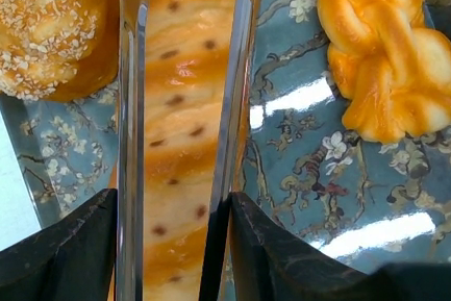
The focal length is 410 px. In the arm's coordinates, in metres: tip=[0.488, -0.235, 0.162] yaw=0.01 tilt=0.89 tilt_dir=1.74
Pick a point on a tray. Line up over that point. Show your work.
Tray: pixel (440, 197)
Spot straight below the gripper: (211, 181)
Gap right in the picture: about 0.138 m
Gap up in the picture: about -0.012 m
Picture right, in the arm's axes = (cos(yaw), sin(yaw)) = (cos(0.01), sin(0.01)) = (1.000, 0.010)
Picture up, in the arm's axes = (-sin(yaw), cos(yaw)) = (-0.010, 1.000)
Move = gap right * picture right + gap up * picture up = 0.138 * (1.000, 0.010) + (-0.012) * (-0.010, 1.000) = (0.138, -0.011) m
Goal = tip + move = (0.488, -0.235) + (0.138, -0.011) = (0.626, -0.246) m
Length of the move = sqrt(0.138^2 + (-0.011)^2) = 0.138 m
Already lined up (within 0.02 m)? 0.138 >= 0.02, so no
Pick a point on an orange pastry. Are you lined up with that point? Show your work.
Orange pastry: pixel (396, 67)
Spot straight below the gripper: (211, 181)
Gap right in the picture: about 0.104 m
Gap up in the picture: about 0.065 m
Picture right, in the arm's axes = (cos(yaw), sin(yaw)) = (cos(0.01), sin(0.01)) = (1.000, 0.010)
Picture up, in the arm's axes = (-sin(yaw), cos(yaw)) = (-0.010, 1.000)
Move = gap right * picture right + gap up * picture up = 0.104 * (1.000, 0.010) + 0.065 * (-0.010, 1.000) = (0.103, 0.066) m
Goal = tip + move = (0.488, -0.235) + (0.103, 0.066) = (0.591, -0.169) m
Length of the move = sqrt(0.103^2 + 0.066^2) = 0.122 m
Lined up (within 0.02 m)? 0.122 >= 0.02, so no
